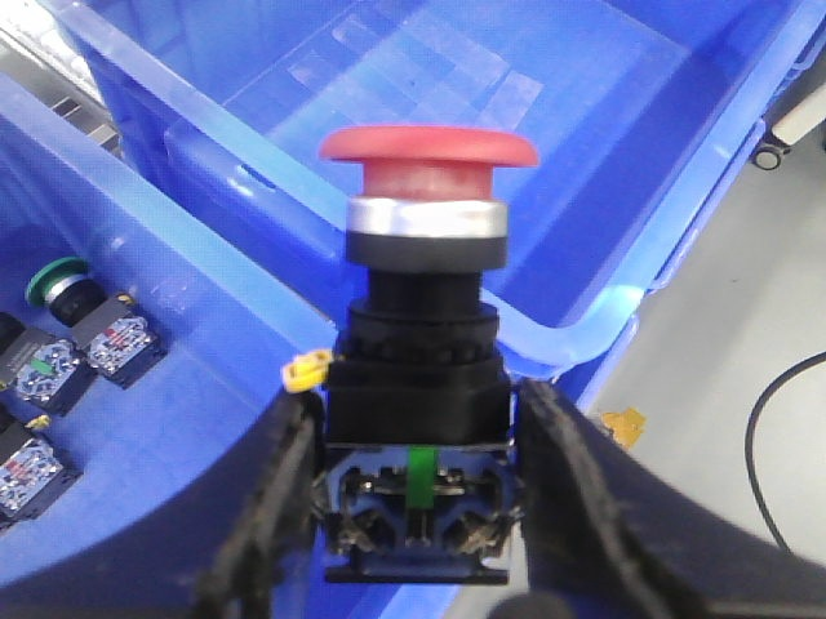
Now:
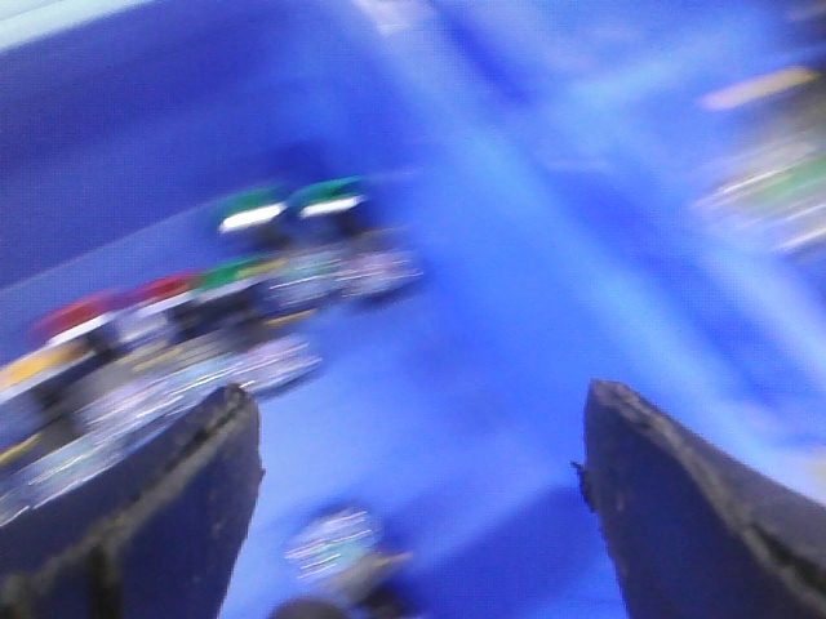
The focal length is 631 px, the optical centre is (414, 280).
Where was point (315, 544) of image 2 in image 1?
out of view
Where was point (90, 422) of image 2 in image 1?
out of view
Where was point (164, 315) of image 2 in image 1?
out of view
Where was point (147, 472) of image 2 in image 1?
on the gripper
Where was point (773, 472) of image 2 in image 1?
hidden
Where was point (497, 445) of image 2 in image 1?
hidden
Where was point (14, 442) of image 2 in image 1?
out of view
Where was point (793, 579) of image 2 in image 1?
on the gripper
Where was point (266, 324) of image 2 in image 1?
out of view
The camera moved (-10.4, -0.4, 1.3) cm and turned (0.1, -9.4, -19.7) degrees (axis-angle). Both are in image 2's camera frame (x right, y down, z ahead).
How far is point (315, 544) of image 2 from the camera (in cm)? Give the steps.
Same point in image 1: out of view, so can't triangulate
Depth by eye ~ 32.2 cm
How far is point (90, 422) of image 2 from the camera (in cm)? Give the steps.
Same point in image 1: out of view, so can't triangulate
Depth by eye ~ 31.8 cm
